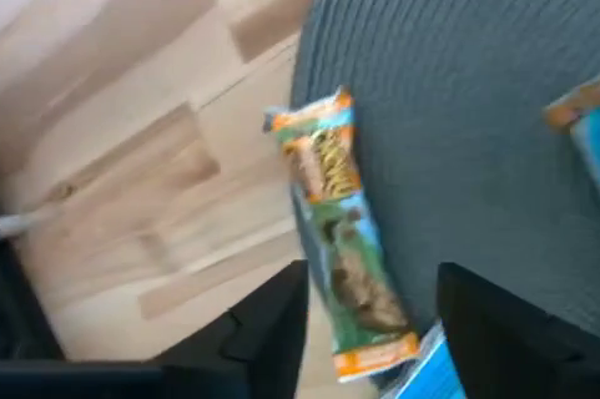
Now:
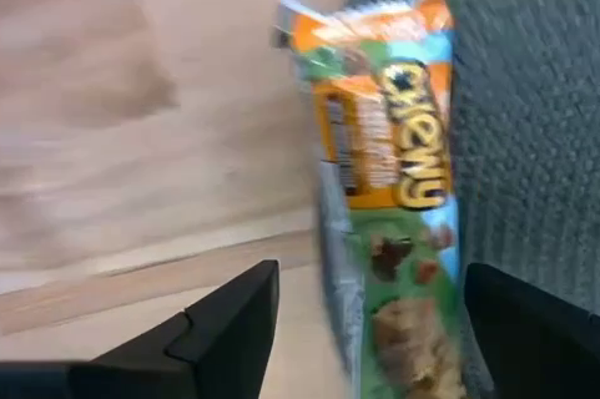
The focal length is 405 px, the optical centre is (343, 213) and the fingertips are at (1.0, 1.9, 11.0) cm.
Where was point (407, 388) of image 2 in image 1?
[355, 310]
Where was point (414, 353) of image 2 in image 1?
[353, 285]
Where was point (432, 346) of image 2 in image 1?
[363, 280]
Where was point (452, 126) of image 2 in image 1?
[352, 153]
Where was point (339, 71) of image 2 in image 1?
[292, 137]
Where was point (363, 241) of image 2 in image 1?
[317, 221]
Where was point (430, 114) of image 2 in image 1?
[340, 149]
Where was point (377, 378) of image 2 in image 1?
[339, 306]
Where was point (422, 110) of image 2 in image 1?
[335, 148]
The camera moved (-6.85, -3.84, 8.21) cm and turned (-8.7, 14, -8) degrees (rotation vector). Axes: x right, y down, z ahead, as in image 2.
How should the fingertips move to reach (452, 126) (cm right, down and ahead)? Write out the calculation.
Same point in image 1: (352, 153)
Lens distortion: small
Without the rotation = (352, 153) rotated by (8.7, -14, 8) degrees = (264, 81)
Shift in x = 264 - 452 = -188 px
Pixels from centre = 264 - 343 = -79 px
Depth = (focal length × move right - pixels from centre × move ahead) / shift = (405 × (-6.85) - (-79) × 8.21) / (-188) = (-2774.25 - (-648.59)) / (-188) = -2125.66 / (-188) = 11.3 cm
Right of the camera = (x - centre x) × depth / focal length = (452 - 343) × 11.3 / 405 = 3.0 cm
Down from the camera = (y - centre y) × depth / focal length = (126 - 213) × 11.3 / 405 = -2.4 cm
From the fingertips = (right, down, depth) - fingertips = (3.0, -2.4, 11.3) - (1.0, 1.9, 11.0) = (2.0, -4.3, 0.3) cm
If I closed now, would that point be between the fingertips? no
